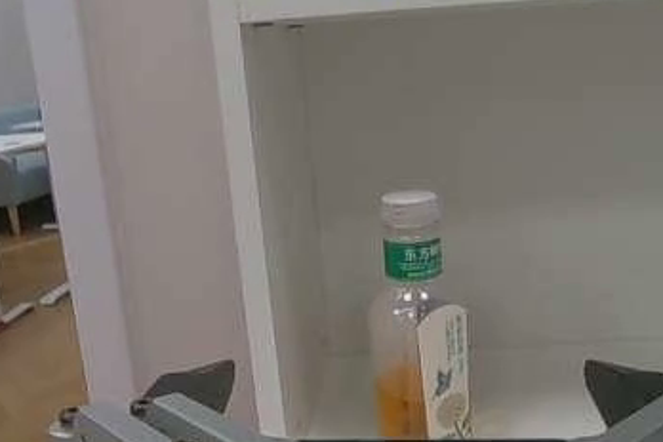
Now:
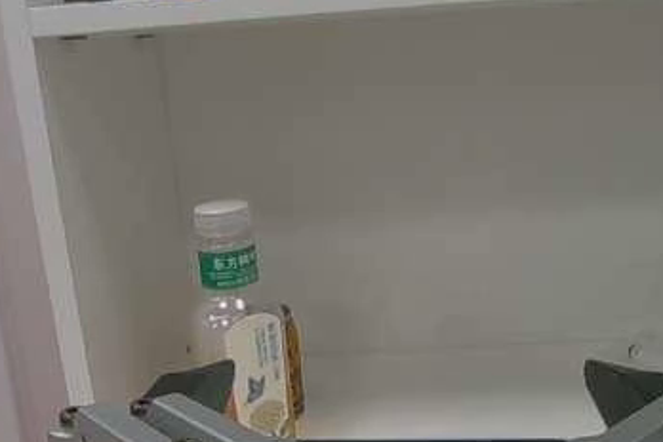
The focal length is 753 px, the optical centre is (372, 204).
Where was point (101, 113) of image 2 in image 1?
[275, 102]
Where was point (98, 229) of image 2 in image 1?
[276, 220]
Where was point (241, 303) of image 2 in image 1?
[425, 296]
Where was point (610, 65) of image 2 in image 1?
out of view
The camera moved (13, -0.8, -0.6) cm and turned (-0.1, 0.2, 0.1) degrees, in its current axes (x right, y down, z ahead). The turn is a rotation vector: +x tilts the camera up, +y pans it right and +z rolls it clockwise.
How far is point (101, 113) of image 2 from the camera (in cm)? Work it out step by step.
Same point in image 1: (275, 102)
Lens distortion: small
Corrected for the turn = (275, 102) rotated by (0.1, -0.2, -0.1) degrees = (272, 101)
Disparity in x = 272 − 101 = 171 px
Pixels from centre = 272 − 372 = -100 px
Depth = (focal length × move right − pixels from centre × move ahead) / disparity = (753 × 13 − (-100) × (-0.6)) / 171 = (9789 − 60) / 171 = 9729 / 171 = 56.9 cm
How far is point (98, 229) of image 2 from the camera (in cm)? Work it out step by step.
Same point in image 1: (276, 220)
Lens distortion: small
Corrected for the turn = (276, 220) rotated by (0.1, -0.2, -0.1) degrees = (273, 219)
Disparity in x = 273 − 98 = 175 px
Pixels from centre = 273 − 372 = -99 px
Depth = (focal length × move right − pixels from centre × move ahead) / disparity = (753 × 13 − (-99) × (-0.6)) / 175 = (9789 − 59.4) / 175 = 9729.6 / 175 = 55.6 cm
